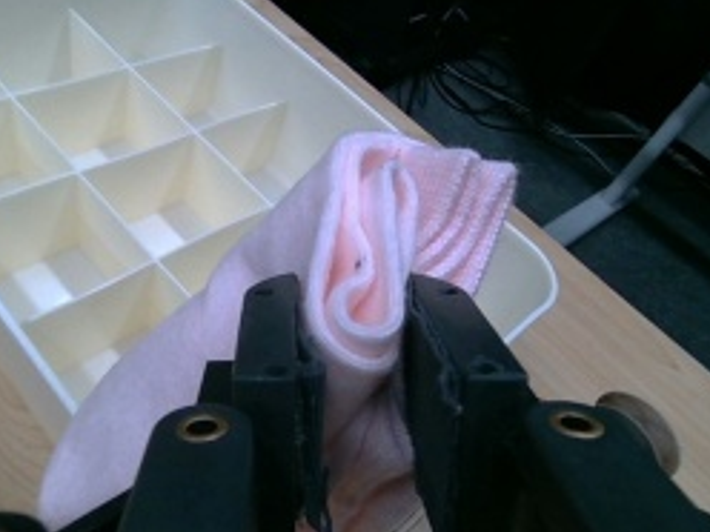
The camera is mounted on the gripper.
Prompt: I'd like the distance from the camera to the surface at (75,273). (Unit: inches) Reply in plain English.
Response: Close to 11.0 in.

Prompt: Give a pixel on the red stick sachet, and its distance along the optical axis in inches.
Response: I don't see the red stick sachet anywhere in the frame.

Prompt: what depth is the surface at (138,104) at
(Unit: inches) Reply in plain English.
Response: Roughly 12.5 in from the viewpoint.

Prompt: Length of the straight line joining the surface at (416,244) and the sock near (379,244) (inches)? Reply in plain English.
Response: roughly 0.3 in

